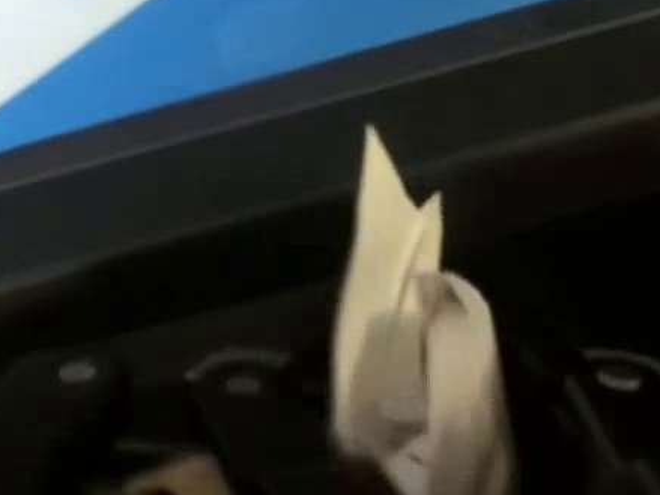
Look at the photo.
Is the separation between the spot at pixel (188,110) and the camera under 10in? yes
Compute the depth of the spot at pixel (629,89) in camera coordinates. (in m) 0.143
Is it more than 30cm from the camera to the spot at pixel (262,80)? no
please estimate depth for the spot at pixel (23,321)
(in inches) 6.0
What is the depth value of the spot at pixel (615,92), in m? 0.143
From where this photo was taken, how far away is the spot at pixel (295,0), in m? 0.163
